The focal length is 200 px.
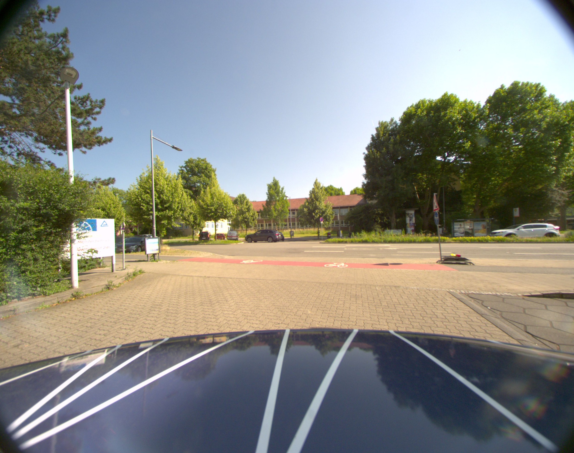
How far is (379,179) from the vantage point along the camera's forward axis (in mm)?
31172

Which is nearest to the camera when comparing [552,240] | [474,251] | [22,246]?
[22,246]

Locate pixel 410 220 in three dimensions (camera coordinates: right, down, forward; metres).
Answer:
(19.78, -1.26, 32.55)

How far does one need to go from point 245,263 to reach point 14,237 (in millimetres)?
7456

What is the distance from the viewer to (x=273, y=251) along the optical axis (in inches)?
651

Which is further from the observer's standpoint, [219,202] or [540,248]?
[219,202]

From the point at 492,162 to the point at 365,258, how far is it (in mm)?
27282

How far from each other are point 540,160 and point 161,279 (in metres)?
43.0

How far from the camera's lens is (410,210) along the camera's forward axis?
107 feet

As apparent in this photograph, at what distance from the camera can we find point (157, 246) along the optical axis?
37.0 ft

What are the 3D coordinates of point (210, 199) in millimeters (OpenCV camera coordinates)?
(-9507, -3572, 24732)

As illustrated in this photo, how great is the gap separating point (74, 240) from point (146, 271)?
395 centimetres

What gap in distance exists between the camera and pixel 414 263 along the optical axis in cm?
929

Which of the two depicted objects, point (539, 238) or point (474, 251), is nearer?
point (474, 251)

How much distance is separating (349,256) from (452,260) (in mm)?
5571

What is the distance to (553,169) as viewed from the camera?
2422 cm

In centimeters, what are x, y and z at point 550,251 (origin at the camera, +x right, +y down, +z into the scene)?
(1619, 140, 1243)

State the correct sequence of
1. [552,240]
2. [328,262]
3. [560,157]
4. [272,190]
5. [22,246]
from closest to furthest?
[22,246]
[328,262]
[552,240]
[560,157]
[272,190]

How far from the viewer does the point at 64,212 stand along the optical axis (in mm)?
4645

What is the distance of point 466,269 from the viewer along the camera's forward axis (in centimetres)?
768

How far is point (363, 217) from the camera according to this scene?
133 feet

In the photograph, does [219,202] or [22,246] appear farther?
[219,202]

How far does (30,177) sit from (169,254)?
1208cm
